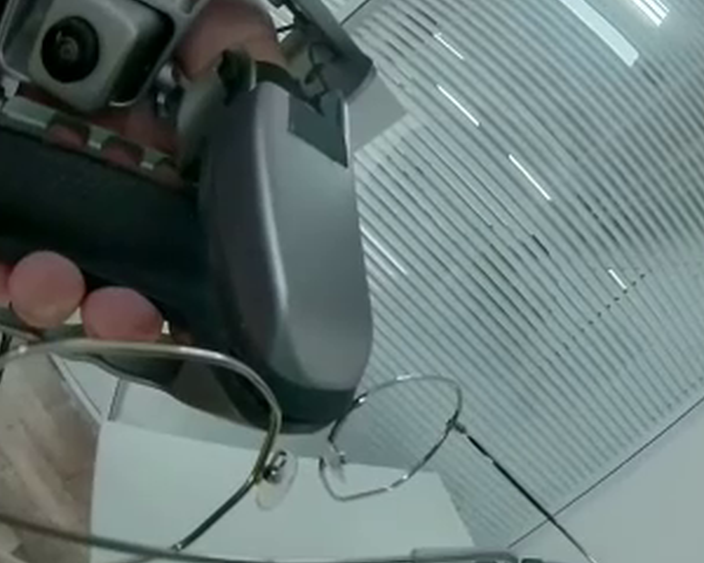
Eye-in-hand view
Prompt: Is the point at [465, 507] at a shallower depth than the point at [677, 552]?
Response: no

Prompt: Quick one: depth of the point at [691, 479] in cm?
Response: 37.9

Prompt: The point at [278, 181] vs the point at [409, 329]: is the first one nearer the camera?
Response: yes

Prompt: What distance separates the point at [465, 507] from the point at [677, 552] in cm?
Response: 46.2

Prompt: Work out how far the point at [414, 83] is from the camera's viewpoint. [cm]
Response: 64.6

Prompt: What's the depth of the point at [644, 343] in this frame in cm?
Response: 52.0

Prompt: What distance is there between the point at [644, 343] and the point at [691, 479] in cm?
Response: 30.0

